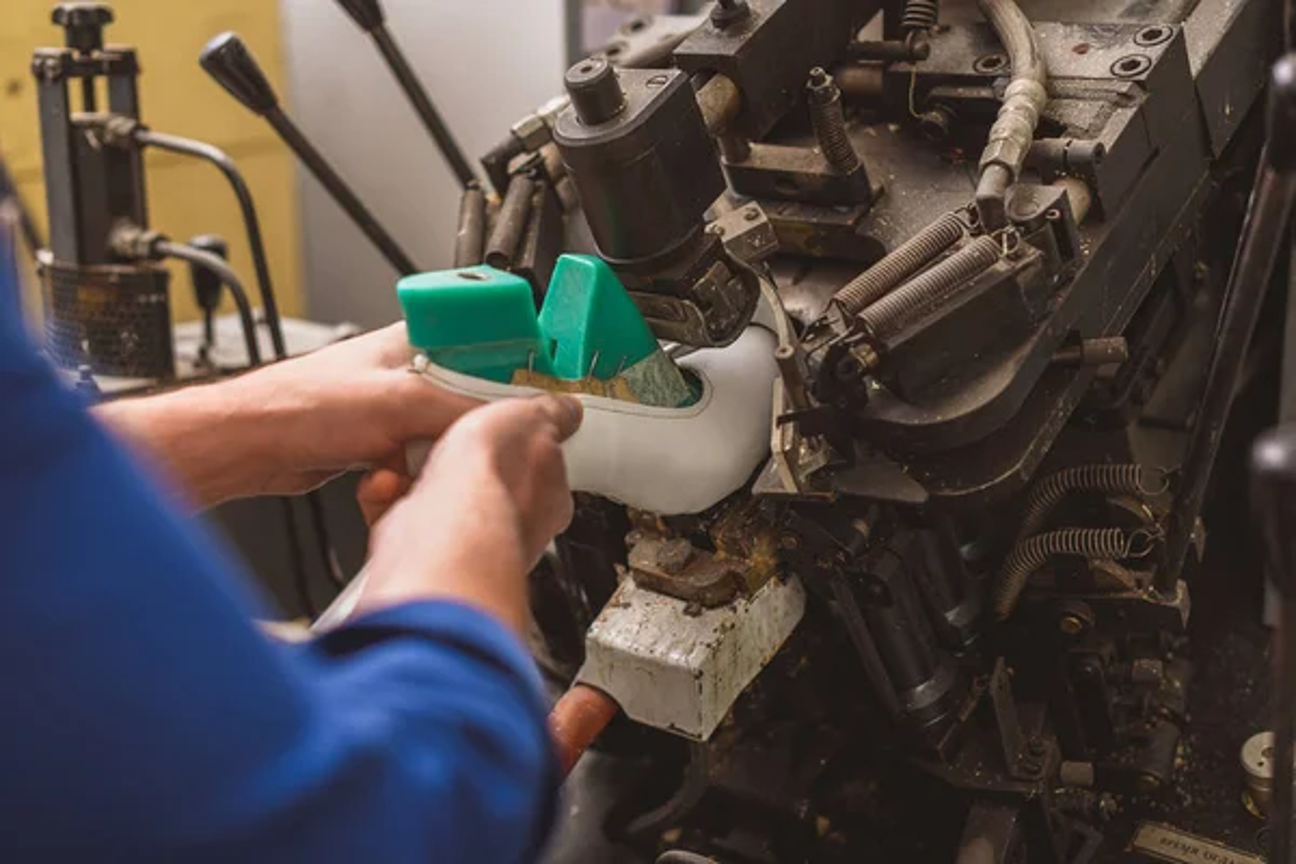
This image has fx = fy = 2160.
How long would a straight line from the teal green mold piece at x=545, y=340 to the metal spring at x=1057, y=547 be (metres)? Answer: 0.38 metres
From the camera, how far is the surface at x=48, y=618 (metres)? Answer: 0.95 metres
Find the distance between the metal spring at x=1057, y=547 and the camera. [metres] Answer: 1.44 metres
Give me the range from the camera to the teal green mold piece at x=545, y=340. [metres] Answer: 1.33 metres
